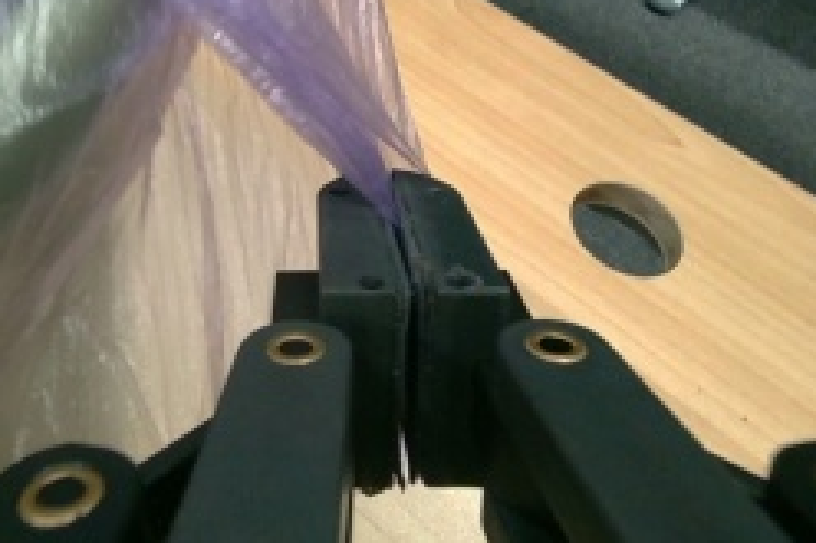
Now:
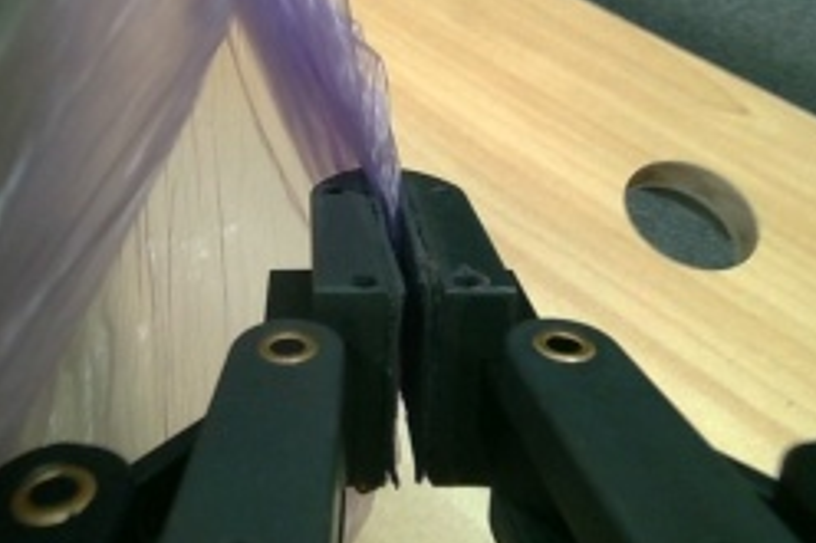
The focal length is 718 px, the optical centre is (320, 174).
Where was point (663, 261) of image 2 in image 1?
[601, 268]
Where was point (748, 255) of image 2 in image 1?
[673, 266]
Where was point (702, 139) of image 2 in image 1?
[640, 165]
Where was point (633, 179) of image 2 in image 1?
[579, 196]
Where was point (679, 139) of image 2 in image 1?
[620, 164]
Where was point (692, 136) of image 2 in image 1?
[632, 162]
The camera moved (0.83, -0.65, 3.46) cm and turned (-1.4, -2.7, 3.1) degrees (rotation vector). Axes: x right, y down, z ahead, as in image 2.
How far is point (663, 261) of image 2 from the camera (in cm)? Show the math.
Same point in image 1: (601, 268)
Lens distortion: small
Without the rotation = (601, 268) rotated by (1.4, 2.7, -3.1) degrees = (644, 235)
Disparity in y = 235 - 261 = -26 px
Pixels from centre = 235 - 174 = 61 px
Depth = (focal length · move down - pixels from centre · move ahead) / disparity = (718 · (-0.65) - 61 · 3.46) / (-26) = (-466.7 - 211.06) / (-26) = -677.76 / (-26) = 26.1 cm
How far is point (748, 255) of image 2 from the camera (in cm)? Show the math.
Same point in image 1: (673, 266)
Lens distortion: small
Without the rotation = (673, 266) rotated by (1.4, 2.7, -3.1) degrees = (719, 230)
Disparity in x = 719 - 748 = -29 px
Pixels from centre = 719 - 320 = 399 px
Depth = (focal length · move right - pixels from centre · move ahead) / disparity = (718 · 0.83 - 399 · 3.46) / (-29) = (595.94 - 1380.54) / (-29) = -784.6 / (-29) = 27.1 cm
